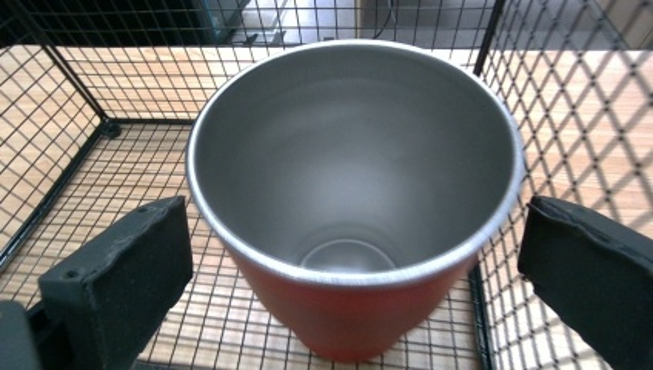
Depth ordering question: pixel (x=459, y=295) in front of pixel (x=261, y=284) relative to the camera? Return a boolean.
False
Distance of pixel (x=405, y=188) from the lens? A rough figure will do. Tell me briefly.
Approximately 14 centimetres.
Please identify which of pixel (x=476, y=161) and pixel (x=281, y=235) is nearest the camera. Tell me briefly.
pixel (x=476, y=161)
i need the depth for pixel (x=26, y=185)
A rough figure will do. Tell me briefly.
28 centimetres from the camera.
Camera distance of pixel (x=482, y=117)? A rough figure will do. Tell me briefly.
Approximately 10 centimetres.
